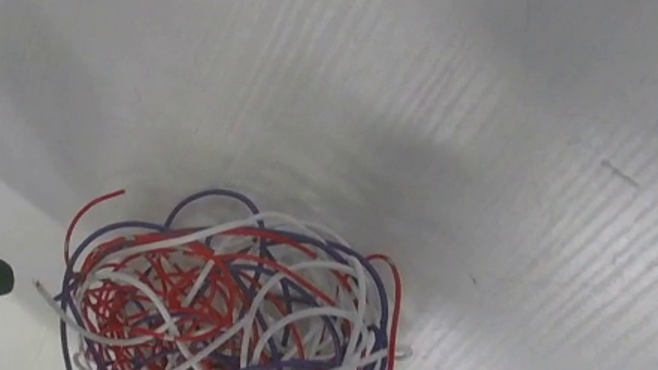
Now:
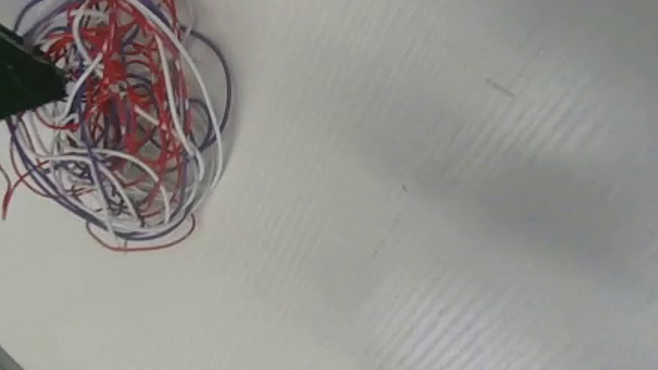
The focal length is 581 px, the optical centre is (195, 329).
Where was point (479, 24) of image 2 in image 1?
[599, 84]
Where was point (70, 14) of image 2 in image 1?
moved
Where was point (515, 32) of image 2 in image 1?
[649, 99]
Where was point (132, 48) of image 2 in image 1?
moved
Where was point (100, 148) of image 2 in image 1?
moved
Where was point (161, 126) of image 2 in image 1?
moved
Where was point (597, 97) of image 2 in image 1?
out of view
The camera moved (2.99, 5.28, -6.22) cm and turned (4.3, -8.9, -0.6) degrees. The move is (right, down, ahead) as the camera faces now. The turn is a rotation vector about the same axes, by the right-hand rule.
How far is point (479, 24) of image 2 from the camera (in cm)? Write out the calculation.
Same point in image 1: (599, 84)
Lens distortion: small
Without the rotation = (599, 84) rotated by (-4.3, 8.9, 0.6) degrees = (737, 110)
Disparity in x = 737 − 479 = 258 px
Pixels from centre = 737 − 195 = 542 px
Depth = (focal length × move right − pixels from centre × move ahead) / disparity = (581 × 2.99 − 542 × (-6.22)) / 258 = (1737.19 − (-3371.24)) / 258 = 5108.43 / 258 = 19.8 cm
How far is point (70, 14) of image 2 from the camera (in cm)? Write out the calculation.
Same point in image 1: it moved, so can't triangulate
Estimated depth ≈ 26.0 cm
